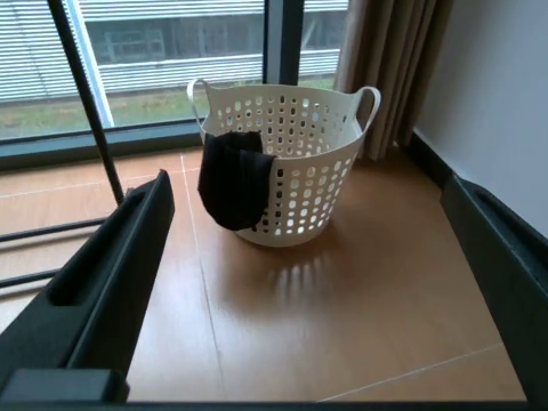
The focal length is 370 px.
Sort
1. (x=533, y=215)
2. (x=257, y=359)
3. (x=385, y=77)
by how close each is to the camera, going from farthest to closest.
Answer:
(x=385, y=77), (x=533, y=215), (x=257, y=359)

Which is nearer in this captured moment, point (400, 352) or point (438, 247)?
point (400, 352)

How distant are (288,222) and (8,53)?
3.238 ft

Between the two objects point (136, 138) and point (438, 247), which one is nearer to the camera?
point (438, 247)

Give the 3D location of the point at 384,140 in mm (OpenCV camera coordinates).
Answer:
(397, -231, 1311)

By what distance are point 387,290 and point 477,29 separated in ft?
2.58

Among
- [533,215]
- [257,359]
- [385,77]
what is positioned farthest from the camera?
[385,77]

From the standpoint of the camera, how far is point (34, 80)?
117.6 cm

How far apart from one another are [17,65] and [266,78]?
0.80 metres

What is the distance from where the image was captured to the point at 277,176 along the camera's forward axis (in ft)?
2.73

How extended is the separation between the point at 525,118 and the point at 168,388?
1077 millimetres

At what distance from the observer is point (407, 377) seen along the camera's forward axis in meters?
0.79

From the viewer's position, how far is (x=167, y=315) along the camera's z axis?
34.63 inches

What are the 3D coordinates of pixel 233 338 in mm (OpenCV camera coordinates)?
(-92, 306, 844)

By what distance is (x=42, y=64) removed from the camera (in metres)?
1.15

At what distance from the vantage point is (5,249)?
3.261ft

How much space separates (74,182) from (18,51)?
41.7cm

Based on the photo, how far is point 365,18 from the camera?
103.3cm

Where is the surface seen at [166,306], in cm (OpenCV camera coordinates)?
(-26.0, 24.6, 89.5)

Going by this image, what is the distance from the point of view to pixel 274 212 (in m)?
0.92

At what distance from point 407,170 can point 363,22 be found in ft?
1.80

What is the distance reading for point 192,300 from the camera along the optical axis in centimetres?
91.2

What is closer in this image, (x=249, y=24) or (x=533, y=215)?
(x=533, y=215)
